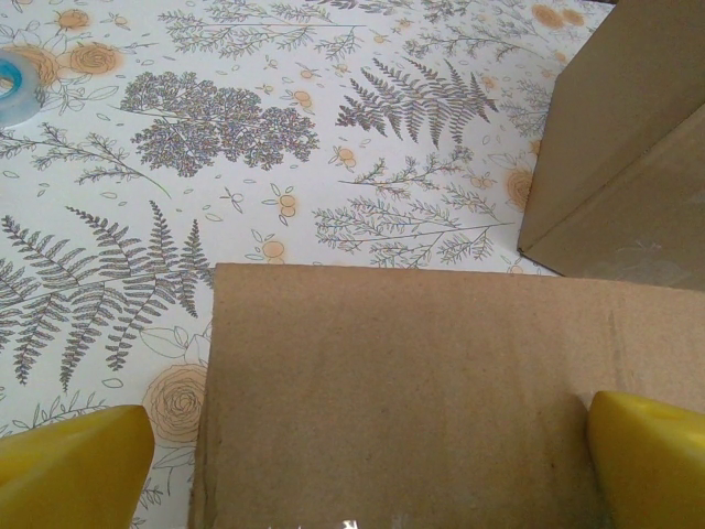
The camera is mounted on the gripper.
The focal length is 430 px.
In the actual world, the tape roll near 17,77 is how far from the point at 133,135? In centimeters, please. Roughly is fine. Just the number.
7
Which of the point at 169,389 and the point at 133,135 is at the greater distance from the camera?
point at 133,135
How do the tape roll near 17,77 and the point at 147,441 compare, which is closer to the camera?
point at 147,441
In this photo, does the point at 172,88 lie less than 50 cm from the point the shot was taken from?
yes
Depth estimate for the point at 366,305, please. In centimeters, please. Roughly is fine. Just the number.
10
Of the point at 201,116 and the point at 182,418, which lies nearer to the camera?
point at 182,418
Please estimate how far the point at 201,116 lies from the point at 366,305. In centimeters, please. Roughly is fine. Just the number.
25
